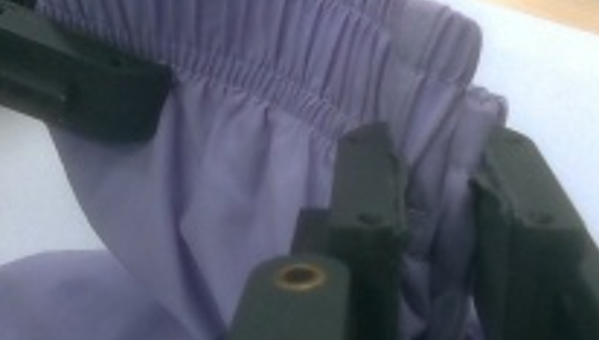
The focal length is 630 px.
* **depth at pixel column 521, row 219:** 7.5 centimeters
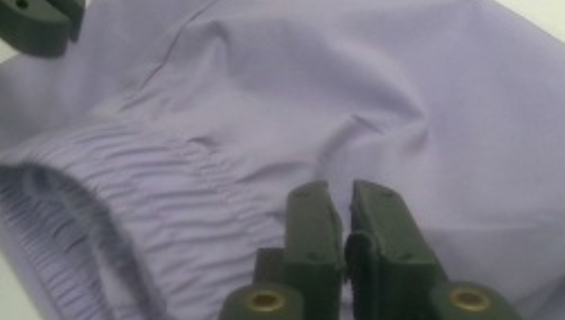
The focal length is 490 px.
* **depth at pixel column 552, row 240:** 11.8 centimeters
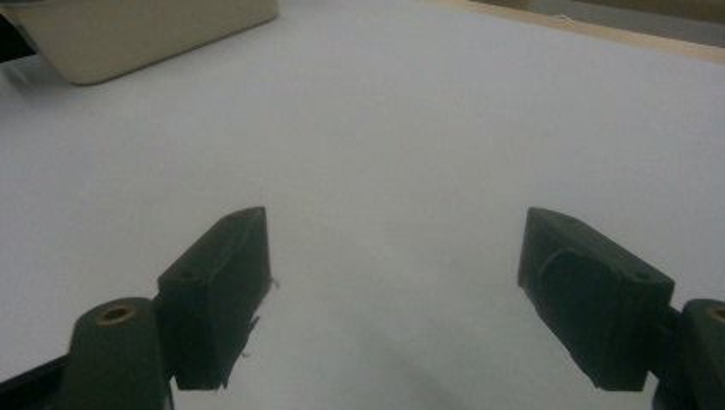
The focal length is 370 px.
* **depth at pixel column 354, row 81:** 32.9 centimeters
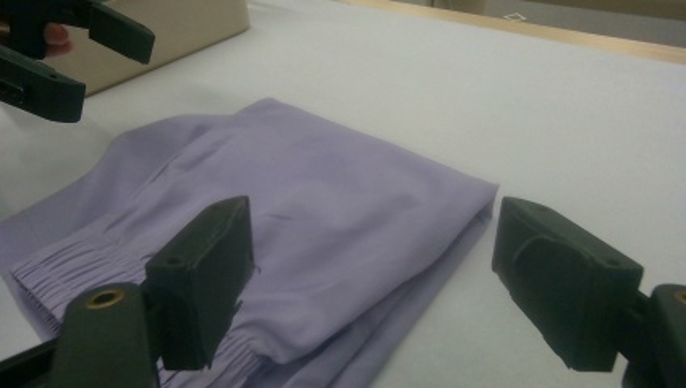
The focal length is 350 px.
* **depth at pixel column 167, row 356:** 7.0 centimeters
